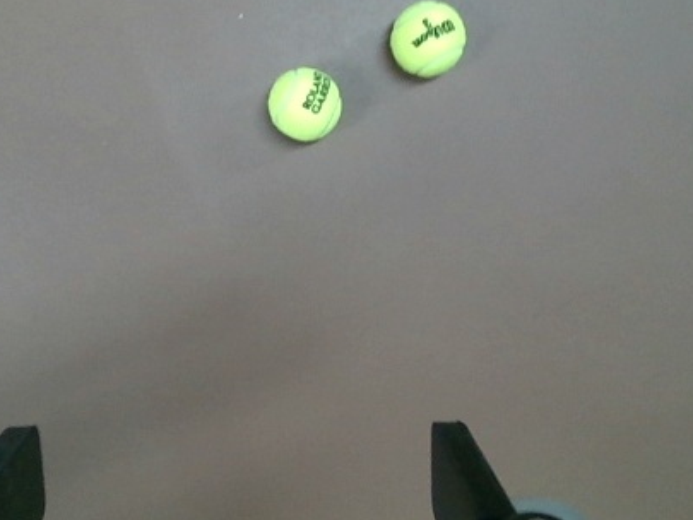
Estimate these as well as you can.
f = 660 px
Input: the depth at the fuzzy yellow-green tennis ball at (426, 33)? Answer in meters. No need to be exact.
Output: 0.59 m.
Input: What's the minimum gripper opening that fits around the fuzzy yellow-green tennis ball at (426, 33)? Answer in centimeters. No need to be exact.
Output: 7 cm.
